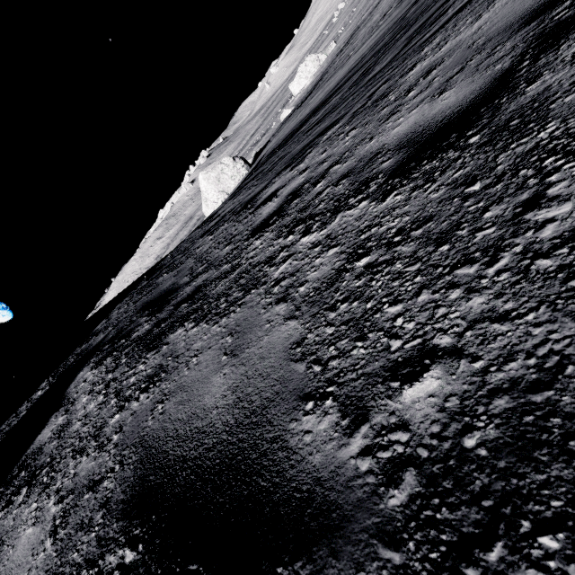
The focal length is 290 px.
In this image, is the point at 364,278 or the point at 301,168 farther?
the point at 301,168

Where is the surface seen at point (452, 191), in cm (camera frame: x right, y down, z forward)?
(85, -49, 148)

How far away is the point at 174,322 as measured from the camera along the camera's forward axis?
318 centimetres

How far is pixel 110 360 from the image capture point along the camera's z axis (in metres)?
3.70

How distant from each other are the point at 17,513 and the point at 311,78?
48.7 meters

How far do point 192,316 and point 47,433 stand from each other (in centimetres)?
215

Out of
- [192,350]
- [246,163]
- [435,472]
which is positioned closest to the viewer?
[435,472]

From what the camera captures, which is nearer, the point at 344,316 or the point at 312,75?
the point at 344,316

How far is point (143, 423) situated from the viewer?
1.96 metres

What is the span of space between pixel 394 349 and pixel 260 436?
0.67 m

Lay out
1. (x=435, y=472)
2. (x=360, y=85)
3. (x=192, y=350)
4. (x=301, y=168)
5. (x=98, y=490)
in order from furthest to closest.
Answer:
(x=360, y=85) → (x=301, y=168) → (x=192, y=350) → (x=98, y=490) → (x=435, y=472)

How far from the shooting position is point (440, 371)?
0.90 metres

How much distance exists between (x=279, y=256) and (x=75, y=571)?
223 cm

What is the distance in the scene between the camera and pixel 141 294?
6.51m

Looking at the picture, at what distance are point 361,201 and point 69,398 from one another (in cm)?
415

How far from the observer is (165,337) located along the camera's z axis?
2.99 m

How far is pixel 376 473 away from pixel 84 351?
6164 mm

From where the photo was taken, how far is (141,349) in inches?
126

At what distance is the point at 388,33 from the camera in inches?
449

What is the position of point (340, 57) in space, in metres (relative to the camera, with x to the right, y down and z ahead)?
(5.08, -21.83, 27.34)

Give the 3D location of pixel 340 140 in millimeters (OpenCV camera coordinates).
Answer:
(701, -1960, 3836)

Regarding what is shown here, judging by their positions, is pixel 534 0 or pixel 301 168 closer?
pixel 534 0

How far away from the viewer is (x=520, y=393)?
717 millimetres
